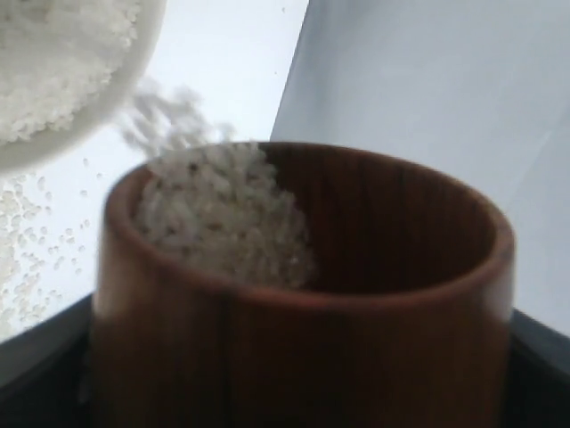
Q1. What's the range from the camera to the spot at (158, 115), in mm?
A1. 277 millimetres.

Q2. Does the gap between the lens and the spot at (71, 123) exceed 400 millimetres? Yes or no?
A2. No.

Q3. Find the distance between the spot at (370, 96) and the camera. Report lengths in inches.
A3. 16.7 inches.

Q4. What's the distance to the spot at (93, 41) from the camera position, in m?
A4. 0.162 metres.

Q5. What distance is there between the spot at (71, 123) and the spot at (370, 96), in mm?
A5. 311 millimetres.

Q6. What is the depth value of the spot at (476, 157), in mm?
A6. 384 millimetres.

